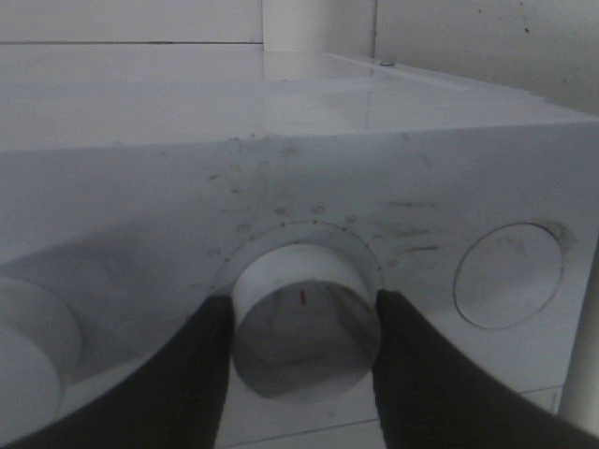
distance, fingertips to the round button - 6.5 cm
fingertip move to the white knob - 0.1 cm to the right, then 1.0 cm up, then 1.0 cm back
